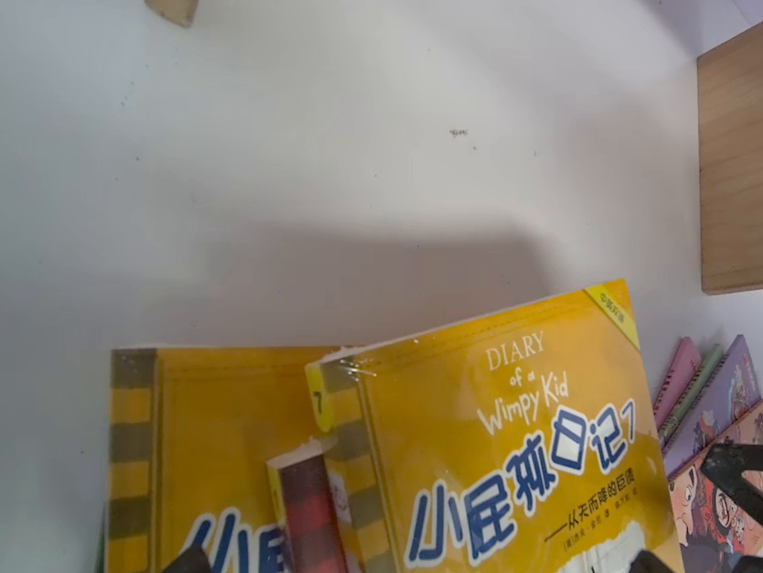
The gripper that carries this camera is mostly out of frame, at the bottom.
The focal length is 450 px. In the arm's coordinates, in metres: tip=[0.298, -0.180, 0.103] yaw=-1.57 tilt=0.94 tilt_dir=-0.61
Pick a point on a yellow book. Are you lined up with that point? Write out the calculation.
Yellow book: at (494, 460)
Going straight down, the gripper lands at: (347, 542)
Offset right in the picture: about 0.046 m
Offset up in the picture: about 0.018 m
Picture right, in the arm's axes = (cos(yaw), sin(yaw)) = (cos(-1.57), sin(-1.57)) = (0.001, -1.000)
Picture up, in the arm's axes = (-sin(yaw), cos(yaw)) = (1.000, 0.001)
Move = offset right * picture right + offset up * picture up = 0.046 * (0.001, -1.000) + 0.018 * (1.000, 0.001) = (0.018, -0.046) m
New position = tip + move = (0.298, -0.180) + (0.018, -0.046) = (0.316, -0.226) m
Length of the move = sqrt(0.018^2 + (-0.046)^2) = 0.049 m
Lined up (within 0.02 m)? 0.049 >= 0.02, so no
